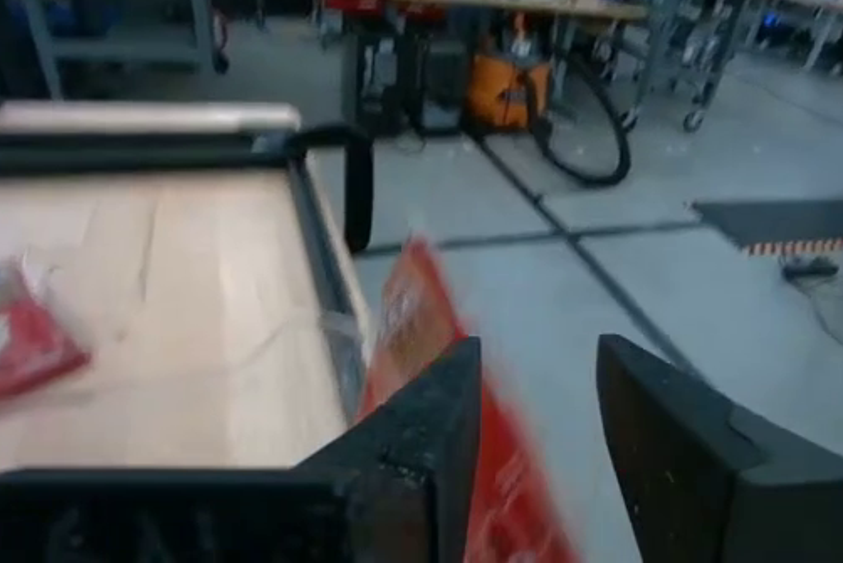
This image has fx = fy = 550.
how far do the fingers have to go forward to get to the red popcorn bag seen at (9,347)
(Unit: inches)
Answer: Approximately 6.6 in.
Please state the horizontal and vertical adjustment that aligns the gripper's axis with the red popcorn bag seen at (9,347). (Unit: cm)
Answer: Shift 27.6 cm to the left and 9.3 cm down.
